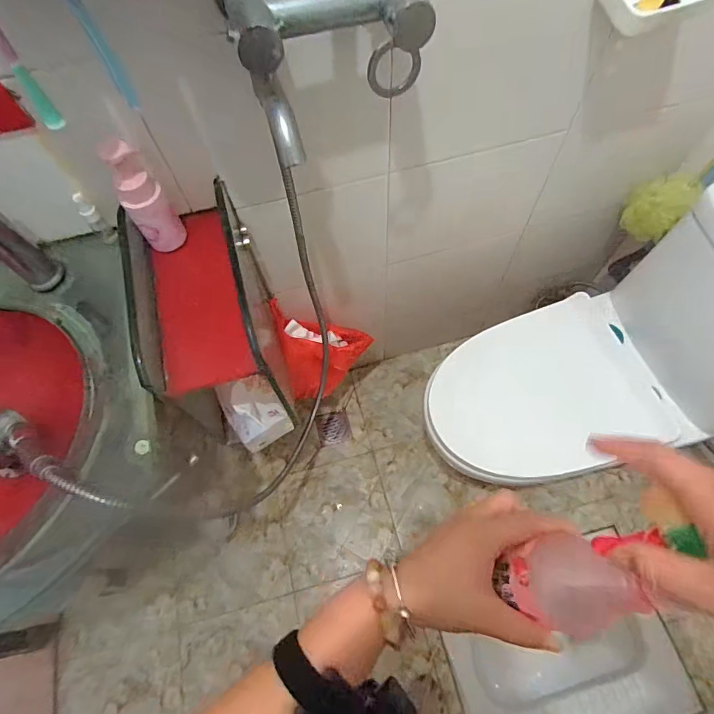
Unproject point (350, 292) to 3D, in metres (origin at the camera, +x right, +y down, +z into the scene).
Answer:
(-0.015, -0.153, 1.003)

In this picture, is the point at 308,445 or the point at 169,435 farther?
the point at 308,445

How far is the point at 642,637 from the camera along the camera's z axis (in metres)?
1.048

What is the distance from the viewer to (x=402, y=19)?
0.403 m

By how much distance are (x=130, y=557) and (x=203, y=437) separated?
333 mm

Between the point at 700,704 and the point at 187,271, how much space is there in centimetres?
154.9

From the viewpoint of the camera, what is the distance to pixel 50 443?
2.727ft

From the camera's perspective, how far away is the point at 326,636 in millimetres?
294

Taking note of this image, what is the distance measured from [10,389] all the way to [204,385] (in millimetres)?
420

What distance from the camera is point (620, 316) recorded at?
38.58 inches

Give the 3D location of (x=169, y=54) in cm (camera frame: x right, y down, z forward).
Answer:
(-22.1, -35.8, 50.1)

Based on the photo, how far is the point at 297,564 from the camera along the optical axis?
3.726 ft

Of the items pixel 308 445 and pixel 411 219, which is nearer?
pixel 411 219

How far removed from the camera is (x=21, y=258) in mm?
603

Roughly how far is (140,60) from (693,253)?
906 millimetres

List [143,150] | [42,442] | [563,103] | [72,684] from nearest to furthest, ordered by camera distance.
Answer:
[143,150], [563,103], [42,442], [72,684]

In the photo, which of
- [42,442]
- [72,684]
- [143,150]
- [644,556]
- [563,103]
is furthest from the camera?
[72,684]

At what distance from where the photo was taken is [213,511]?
114.4 cm

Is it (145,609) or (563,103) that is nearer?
(563,103)

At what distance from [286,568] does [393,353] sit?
698 millimetres

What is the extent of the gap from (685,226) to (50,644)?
1.627 meters

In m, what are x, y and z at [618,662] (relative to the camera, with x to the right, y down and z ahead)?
(0.635, 0.741, 1.029)

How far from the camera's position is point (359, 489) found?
1.212 metres
